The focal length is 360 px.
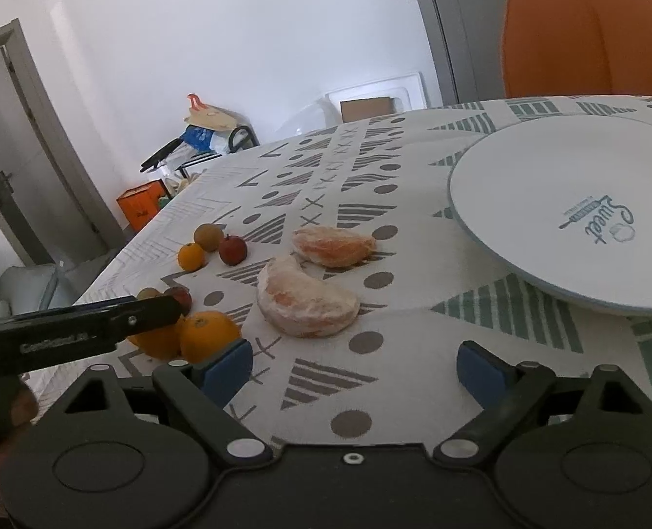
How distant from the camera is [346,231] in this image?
0.264 meters

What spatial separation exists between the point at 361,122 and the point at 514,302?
0.372 metres

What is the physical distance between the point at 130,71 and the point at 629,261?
2483 mm

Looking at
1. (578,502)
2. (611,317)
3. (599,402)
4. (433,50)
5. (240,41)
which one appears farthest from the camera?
(240,41)

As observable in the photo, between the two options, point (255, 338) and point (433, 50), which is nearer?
point (255, 338)

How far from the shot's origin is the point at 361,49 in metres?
1.450

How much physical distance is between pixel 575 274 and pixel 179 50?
2145mm

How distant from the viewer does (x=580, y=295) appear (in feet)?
0.386

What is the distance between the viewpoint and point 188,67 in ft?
5.641

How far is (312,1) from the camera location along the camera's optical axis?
1343 millimetres

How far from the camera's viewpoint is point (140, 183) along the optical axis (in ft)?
7.857

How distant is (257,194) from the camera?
38.9 cm

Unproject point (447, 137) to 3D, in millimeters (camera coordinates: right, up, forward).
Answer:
(123, 130, 342)

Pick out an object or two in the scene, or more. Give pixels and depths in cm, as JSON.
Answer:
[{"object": "orange chair", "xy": [600, 48], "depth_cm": 45.3}, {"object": "white plate", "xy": [537, 246], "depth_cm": 18.5}]

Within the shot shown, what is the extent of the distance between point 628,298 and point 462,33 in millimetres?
1586

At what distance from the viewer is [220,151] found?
1735 mm

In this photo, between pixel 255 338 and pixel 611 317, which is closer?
pixel 611 317

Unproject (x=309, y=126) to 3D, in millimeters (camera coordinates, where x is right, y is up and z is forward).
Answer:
(-83, 628, 1583)
